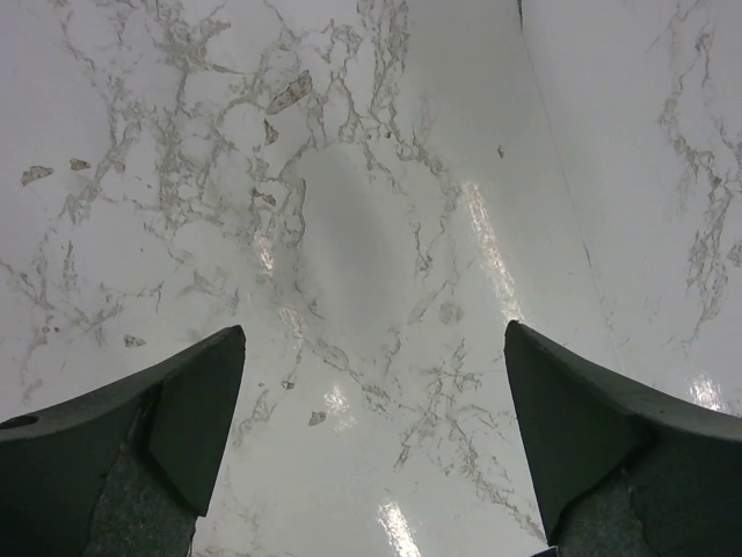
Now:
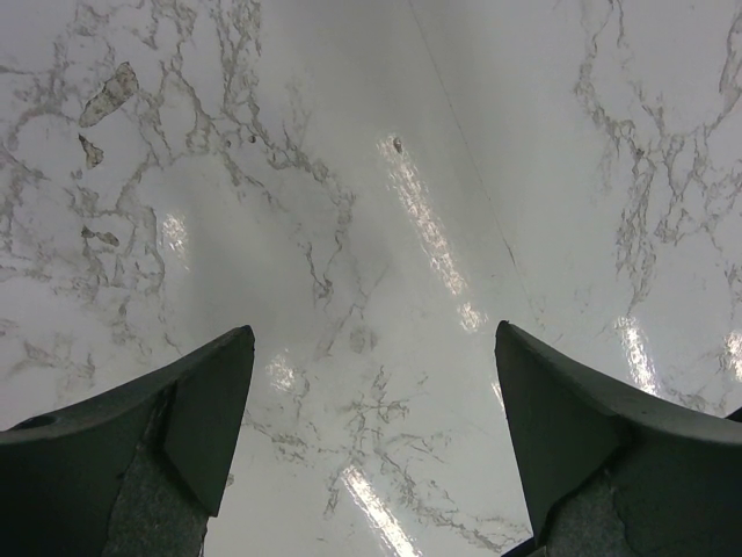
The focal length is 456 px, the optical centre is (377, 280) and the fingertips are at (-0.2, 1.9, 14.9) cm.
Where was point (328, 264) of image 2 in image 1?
[431, 243]
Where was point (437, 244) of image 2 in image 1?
[524, 238]
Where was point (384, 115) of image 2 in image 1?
[493, 127]
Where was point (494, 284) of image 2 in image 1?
[570, 282]
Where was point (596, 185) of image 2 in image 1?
[672, 205]
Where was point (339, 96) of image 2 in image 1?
[459, 109]
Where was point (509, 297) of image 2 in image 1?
[583, 295]
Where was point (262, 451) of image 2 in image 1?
[352, 397]
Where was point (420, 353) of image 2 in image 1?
[497, 333]
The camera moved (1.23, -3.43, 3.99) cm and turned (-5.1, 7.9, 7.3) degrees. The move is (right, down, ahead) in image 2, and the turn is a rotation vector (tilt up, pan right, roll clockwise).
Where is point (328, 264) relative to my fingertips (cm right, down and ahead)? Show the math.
In image 1: (431, 243)
Lens distortion: small
With the camera's turn undone = (431, 243) rotated by (5.1, -7.9, -7.3) degrees = (361, 200)
Parallax in y = 200 - 264 = -64 px
Pixels from centre = 200 - 280 = -80 px
Depth = (focal length * move down - pixels from centre * move ahead) / parallax = (456 * (-3.43) - (-80) * 3.99) / (-64) = (-1564.08 - (-319.2)) / (-64) = -1244.88 / (-64) = 19.5 cm
Right of the camera = (x - centre x) * depth / focal length = (328 - 377) * 19.5 / 456 = -2.1 cm
Down from the camera = (y - centre y) * depth / focal length = (264 - 280) * 19.5 / 456 = -0.7 cm
From the fingertips = (right, down, depth) - fingertips = (-2.1, -0.7, 19.5) - (-0.2, 1.9, 14.9) = (-1.9, -2.6, 4.6) cm
Between the fingers? no
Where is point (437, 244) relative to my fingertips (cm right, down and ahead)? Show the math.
In image 1: (524, 238)
Lens distortion: small
With the camera's turn undone = (524, 238) rotated by (5.1, -7.9, -7.3) degrees = (450, 185)
Parallax in y = 185 - 244 = -59 px
Pixels from centre = 185 - 280 = -95 px
Depth = (focal length * move down - pixels from centre * move ahead) / parallax = (456 * (-3.43) - (-95) * 3.99) / (-59) = (-1564.08 - (-379.05)) / (-59) = -1185.03 / (-59) = 20.1 cm
Right of the camera = (x - centre x) * depth / focal length = (437 - 377) * 20.1 / 456 = 2.6 cm
Down from the camera = (y - centre y) * depth / focal length = (244 - 280) * 20.1 / 456 = -1.6 cm
From the fingertips = (right, down, depth) - fingertips = (2.6, -1.6, 20.1) - (-0.2, 1.9, 14.9) = (2.8, -3.5, 5.2) cm
Between the fingers? no
